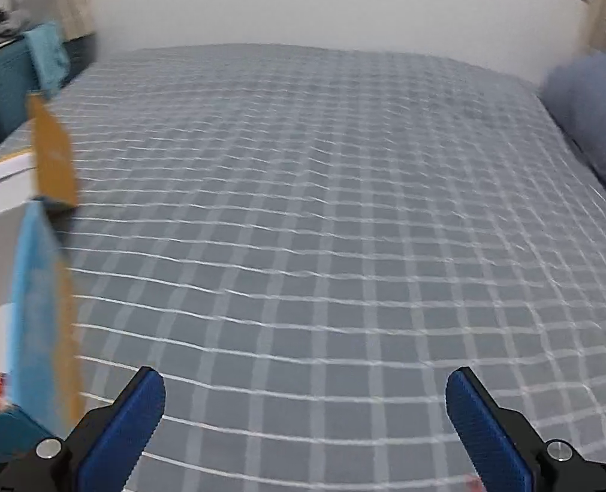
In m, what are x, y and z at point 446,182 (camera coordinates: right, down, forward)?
(0.241, -0.110, 0.584)

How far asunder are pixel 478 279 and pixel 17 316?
455 millimetres

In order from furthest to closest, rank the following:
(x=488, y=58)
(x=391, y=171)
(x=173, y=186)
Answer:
(x=488, y=58) > (x=391, y=171) > (x=173, y=186)

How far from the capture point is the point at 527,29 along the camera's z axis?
86.4 centimetres

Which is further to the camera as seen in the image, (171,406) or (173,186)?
(173,186)

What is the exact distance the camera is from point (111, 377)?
0.937 feet

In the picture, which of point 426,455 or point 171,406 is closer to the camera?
point 426,455

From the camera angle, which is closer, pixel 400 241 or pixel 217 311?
pixel 217 311

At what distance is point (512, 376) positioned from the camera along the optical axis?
0.298m

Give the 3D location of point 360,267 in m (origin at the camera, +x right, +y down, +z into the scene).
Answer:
(0.065, 0.024, 0.412)

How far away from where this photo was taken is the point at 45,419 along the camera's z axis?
18.1cm

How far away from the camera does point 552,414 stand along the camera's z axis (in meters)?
0.263

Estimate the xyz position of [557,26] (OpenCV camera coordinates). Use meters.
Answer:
(0.811, -0.734, 0.823)

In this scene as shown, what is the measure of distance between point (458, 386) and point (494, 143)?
0.775 m

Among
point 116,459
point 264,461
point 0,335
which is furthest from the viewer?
point 0,335

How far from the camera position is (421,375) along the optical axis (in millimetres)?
303

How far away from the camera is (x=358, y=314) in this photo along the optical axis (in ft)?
1.168

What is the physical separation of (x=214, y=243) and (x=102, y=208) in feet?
0.691

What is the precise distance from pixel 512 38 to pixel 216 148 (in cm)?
98.6

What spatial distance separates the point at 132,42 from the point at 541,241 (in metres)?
1.312

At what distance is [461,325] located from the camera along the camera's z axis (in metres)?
0.348

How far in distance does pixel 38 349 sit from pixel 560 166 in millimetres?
942

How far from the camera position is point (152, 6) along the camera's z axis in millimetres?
961
